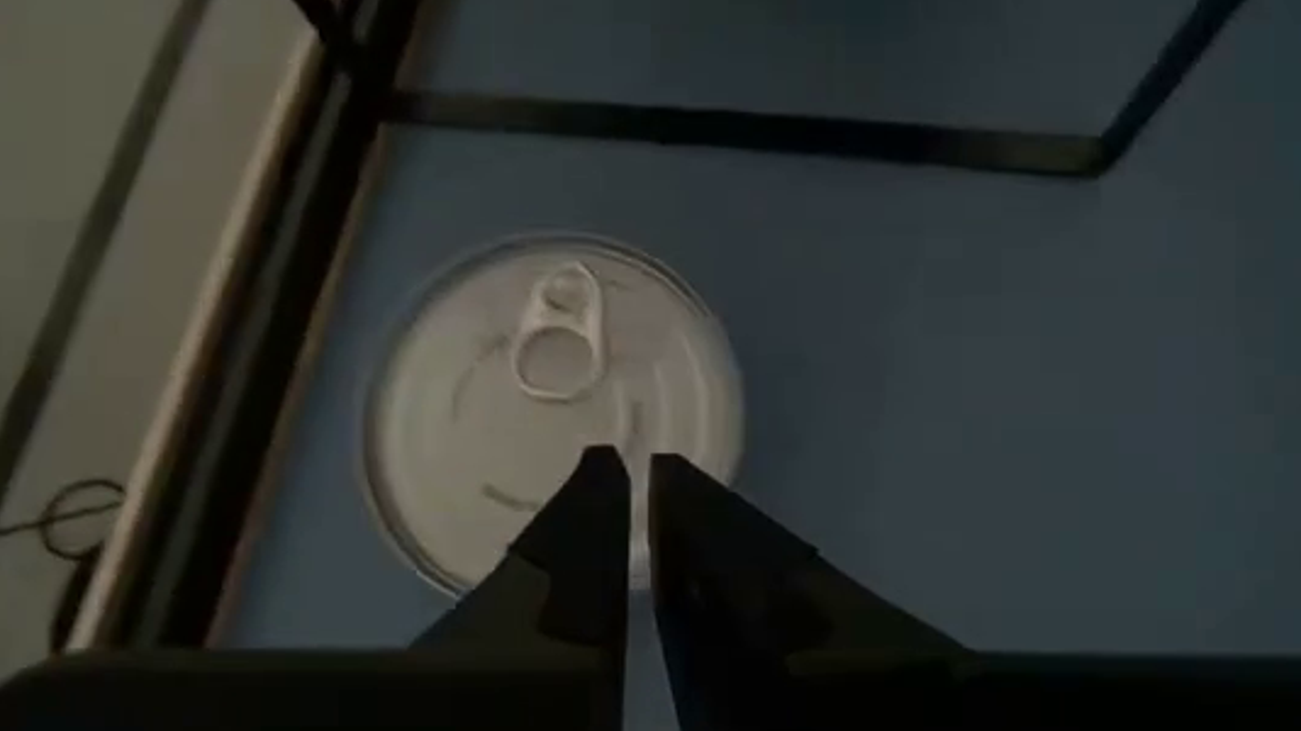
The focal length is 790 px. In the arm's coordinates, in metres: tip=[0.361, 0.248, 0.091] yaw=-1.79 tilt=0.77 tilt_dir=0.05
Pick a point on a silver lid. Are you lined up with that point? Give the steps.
Silver lid: at (559, 356)
Spot straight below the gripper: (712, 565)
Gap right in the image ≈ -0.028 m
Gap up in the image ≈ 0.043 m
Image right, in the arm's axes = (cos(yaw), sin(yaw)) = (cos(-1.79), sin(-1.79)) = (-0.217, -0.976)
Image up, in the arm's axes = (-sin(yaw), cos(yaw)) = (0.976, -0.217)
Move = gap right · image right + gap up · image up = -0.028 · (-0.217, -0.976) + 0.043 · (0.976, -0.217) = (0.048, 0.018) m
Goal = tip + move = (0.361, 0.248) + (0.048, 0.018) = (0.409, 0.266) m
Distance to move = √(0.048² + 0.018²) = 0.051 m
Lined up (within 0.02 m)? 0.051 ≥ 0.02, so no
